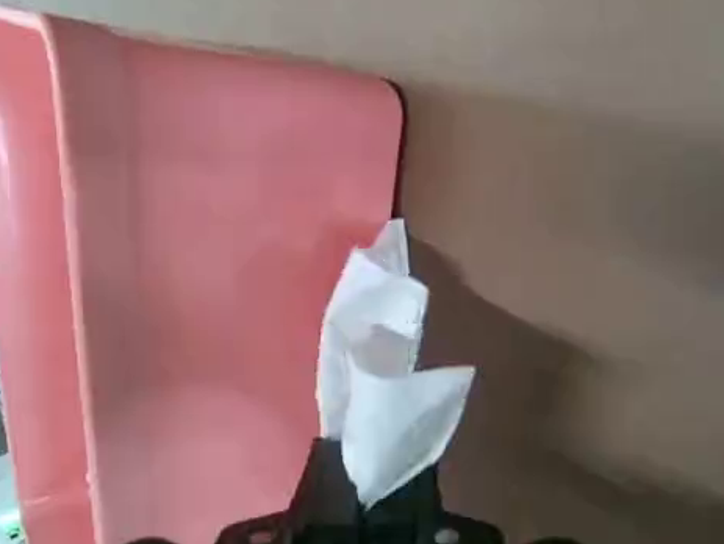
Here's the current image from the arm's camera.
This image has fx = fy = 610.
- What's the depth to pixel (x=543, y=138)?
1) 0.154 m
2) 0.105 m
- 1)
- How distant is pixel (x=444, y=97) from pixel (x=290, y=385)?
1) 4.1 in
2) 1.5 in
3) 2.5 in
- 1)
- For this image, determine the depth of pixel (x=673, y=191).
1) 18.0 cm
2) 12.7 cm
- 2)
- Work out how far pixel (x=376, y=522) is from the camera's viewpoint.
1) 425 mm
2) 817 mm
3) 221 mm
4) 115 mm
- 4)
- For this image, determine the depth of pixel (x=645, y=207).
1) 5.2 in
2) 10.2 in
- 1)
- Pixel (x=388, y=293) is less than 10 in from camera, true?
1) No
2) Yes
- 2)
